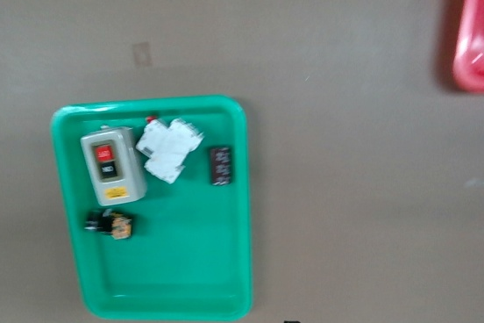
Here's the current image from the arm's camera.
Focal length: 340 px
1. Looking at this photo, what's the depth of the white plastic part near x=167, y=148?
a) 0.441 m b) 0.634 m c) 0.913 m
a
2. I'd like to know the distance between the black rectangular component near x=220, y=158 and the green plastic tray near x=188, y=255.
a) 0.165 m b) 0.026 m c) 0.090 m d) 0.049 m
a
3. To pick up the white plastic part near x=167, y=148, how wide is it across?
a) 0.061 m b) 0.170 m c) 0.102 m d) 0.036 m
a
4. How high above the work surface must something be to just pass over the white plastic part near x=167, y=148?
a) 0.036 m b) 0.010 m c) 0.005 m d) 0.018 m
a
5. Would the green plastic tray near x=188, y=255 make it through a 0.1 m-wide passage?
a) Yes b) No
b
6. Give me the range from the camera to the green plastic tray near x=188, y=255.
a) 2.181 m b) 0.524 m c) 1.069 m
b
